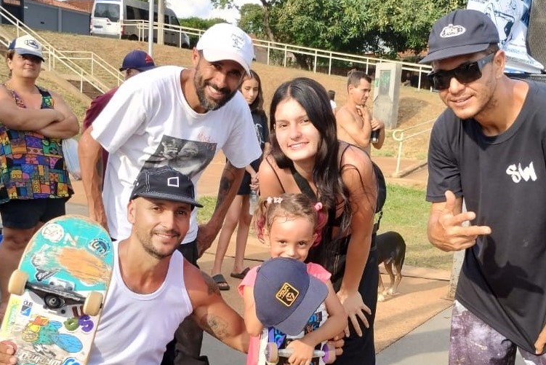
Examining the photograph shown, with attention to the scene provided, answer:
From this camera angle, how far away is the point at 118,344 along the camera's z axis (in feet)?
8.09

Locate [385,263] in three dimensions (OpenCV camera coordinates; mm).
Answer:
(952, 682, 5329)

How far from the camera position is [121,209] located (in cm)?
313

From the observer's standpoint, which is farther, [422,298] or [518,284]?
[422,298]

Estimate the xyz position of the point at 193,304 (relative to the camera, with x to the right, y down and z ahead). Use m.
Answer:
(-0.33, 0.51, 2.64)

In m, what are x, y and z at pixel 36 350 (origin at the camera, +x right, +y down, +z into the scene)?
(-0.86, 0.61, 2.31)

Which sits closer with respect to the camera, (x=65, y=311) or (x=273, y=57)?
(x=65, y=311)

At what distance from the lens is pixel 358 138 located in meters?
5.98

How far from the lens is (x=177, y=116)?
3.10 meters

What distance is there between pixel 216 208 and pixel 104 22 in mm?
27320

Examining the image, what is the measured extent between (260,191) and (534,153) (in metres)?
1.13

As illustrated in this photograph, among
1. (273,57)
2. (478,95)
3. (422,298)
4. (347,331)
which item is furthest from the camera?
(273,57)

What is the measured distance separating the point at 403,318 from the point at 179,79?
2.88 meters

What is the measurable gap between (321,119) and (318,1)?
92.5 feet

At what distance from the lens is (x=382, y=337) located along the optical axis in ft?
15.1

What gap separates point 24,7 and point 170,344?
33195 mm

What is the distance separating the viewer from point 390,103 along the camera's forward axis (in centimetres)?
2014

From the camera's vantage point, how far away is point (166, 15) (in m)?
33.5

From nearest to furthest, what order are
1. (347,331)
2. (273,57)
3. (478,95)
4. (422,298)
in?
(478,95) → (347,331) → (422,298) → (273,57)

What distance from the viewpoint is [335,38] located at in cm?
3115

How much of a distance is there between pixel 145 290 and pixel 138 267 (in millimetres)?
97

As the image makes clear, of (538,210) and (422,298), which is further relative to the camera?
(422,298)

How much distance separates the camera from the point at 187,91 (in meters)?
3.13
